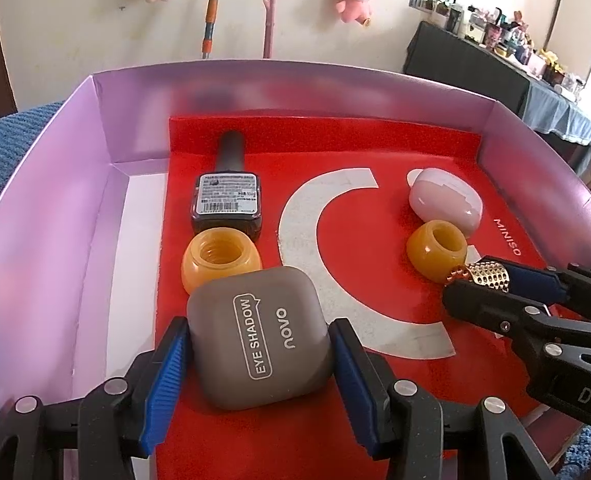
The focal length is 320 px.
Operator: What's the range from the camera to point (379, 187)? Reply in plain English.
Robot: The z-distance from the camera to point (379, 187) is 20.5 centimetres.
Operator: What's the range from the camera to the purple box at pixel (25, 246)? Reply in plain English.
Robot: The z-distance from the camera to the purple box at pixel (25, 246) is 7.7 centimetres.
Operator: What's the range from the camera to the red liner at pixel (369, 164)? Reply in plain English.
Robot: The z-distance from the camera to the red liner at pixel (369, 164) is 21.8 centimetres.
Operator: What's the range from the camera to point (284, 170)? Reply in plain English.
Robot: The z-distance from the camera to point (284, 170) is 19.7 centimetres.
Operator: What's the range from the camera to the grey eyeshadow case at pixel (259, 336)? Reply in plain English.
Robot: The z-distance from the camera to the grey eyeshadow case at pixel (259, 336) is 10.1 centimetres.
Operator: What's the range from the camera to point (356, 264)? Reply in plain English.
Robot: The z-distance from the camera to point (356, 264) is 16.0 centimetres.
